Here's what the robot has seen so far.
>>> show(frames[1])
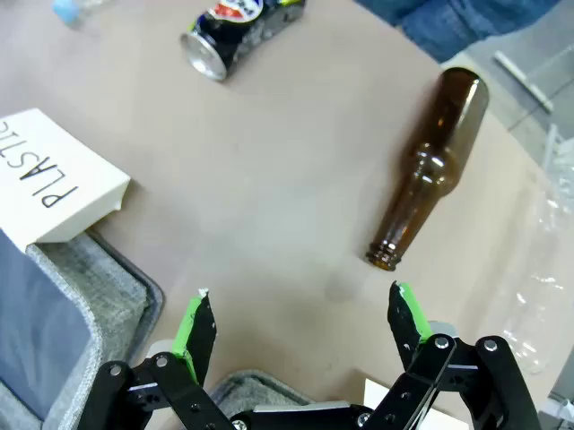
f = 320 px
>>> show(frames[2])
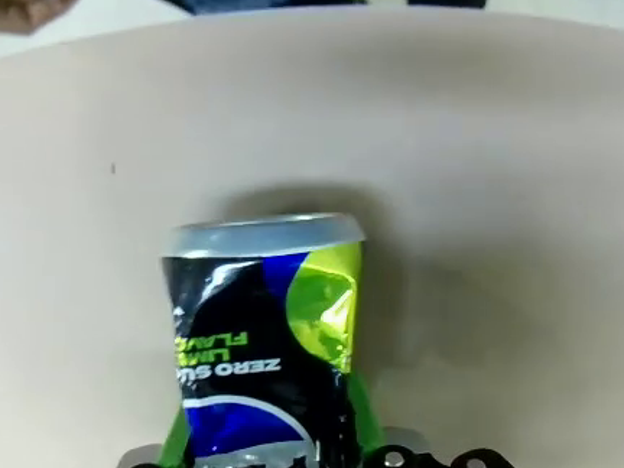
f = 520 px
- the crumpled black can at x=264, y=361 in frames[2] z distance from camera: 4.5 inches
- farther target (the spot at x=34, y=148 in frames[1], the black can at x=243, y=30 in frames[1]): the black can at x=243, y=30 in frames[1]
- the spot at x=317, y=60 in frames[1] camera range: 10.8 inches
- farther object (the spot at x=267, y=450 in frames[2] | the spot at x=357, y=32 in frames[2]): the spot at x=357, y=32 in frames[2]
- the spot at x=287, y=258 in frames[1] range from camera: 10.0 inches
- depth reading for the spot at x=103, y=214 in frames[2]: 6.7 inches
